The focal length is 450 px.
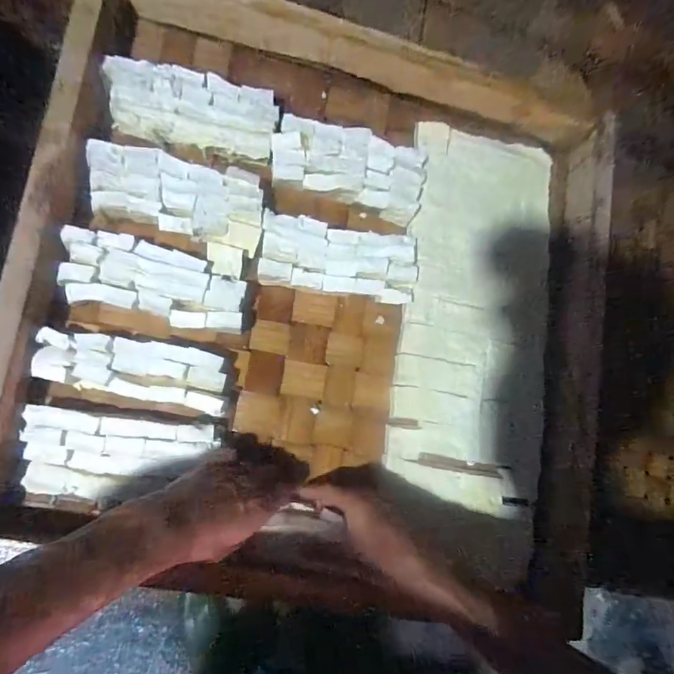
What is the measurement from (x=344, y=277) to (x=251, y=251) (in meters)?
0.102

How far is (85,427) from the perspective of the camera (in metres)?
0.389

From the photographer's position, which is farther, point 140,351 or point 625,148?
point 625,148

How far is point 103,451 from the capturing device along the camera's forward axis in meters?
0.388

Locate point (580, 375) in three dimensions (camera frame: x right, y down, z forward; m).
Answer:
(0.273, 0.049, 0.523)

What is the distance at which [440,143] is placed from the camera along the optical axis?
576 mm

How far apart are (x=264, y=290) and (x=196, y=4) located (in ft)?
1.007

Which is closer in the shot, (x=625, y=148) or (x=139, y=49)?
(x=139, y=49)

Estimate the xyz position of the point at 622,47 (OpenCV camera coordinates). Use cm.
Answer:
(44.8, -44.7, 81.6)

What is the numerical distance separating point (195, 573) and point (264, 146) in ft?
1.438

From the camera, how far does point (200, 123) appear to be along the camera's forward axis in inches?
19.54

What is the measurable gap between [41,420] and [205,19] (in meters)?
0.453

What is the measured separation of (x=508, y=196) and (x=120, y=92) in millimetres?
446

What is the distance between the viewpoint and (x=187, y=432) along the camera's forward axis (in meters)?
0.414

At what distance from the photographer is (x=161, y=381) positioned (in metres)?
0.419

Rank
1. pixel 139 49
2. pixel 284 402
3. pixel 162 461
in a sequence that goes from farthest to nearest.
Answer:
pixel 139 49 > pixel 284 402 > pixel 162 461

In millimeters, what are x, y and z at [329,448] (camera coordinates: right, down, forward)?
(-10, 122, 466)

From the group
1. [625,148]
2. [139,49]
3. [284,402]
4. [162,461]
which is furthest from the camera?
[625,148]

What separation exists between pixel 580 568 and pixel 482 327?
10.81 inches

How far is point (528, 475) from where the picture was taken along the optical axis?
19.83 inches

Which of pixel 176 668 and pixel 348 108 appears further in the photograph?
pixel 176 668

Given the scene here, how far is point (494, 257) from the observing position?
0.563 meters

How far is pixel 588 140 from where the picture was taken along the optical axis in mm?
622
